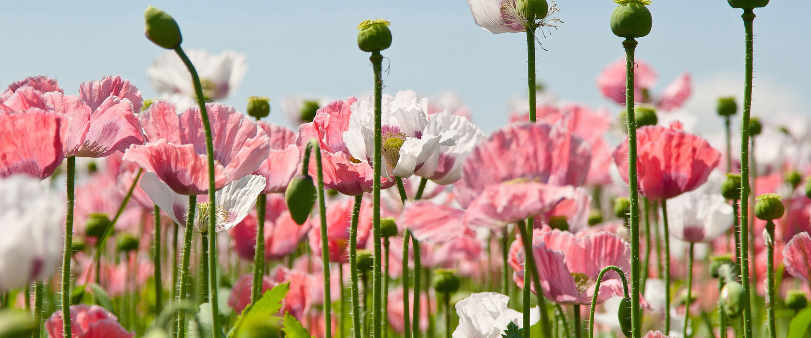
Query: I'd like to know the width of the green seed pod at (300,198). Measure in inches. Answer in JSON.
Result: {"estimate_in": 0.7}
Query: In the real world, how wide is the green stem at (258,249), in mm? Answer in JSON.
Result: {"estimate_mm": 6}
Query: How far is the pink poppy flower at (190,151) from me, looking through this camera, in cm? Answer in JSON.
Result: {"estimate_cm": 73.5}
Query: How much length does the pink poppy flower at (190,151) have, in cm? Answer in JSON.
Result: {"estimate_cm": 9.8}
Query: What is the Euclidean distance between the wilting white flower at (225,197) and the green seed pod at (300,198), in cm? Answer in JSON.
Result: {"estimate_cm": 16.8}
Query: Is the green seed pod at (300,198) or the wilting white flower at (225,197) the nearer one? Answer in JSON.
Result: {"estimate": "green seed pod"}
